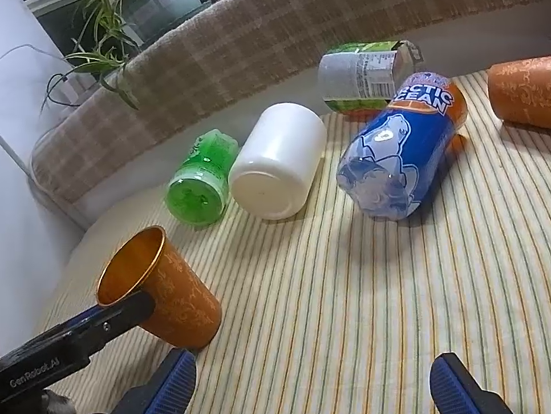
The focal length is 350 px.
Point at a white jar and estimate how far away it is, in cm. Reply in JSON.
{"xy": [272, 172], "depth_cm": 27.8}
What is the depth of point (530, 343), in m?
0.16
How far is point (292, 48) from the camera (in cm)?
38.9
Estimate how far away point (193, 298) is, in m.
0.25
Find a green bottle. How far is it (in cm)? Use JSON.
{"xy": [197, 198], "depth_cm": 35.6}
